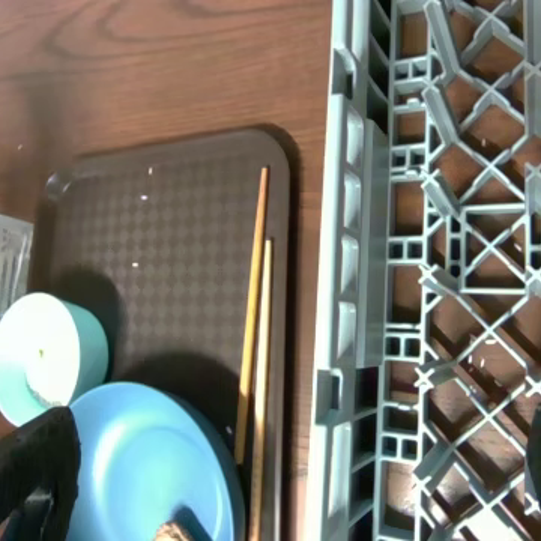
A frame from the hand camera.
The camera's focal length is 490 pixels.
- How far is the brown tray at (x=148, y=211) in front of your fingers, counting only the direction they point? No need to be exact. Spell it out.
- Thirty-seven centimetres
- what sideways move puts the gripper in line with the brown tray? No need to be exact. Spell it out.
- Left by fifteen centimetres
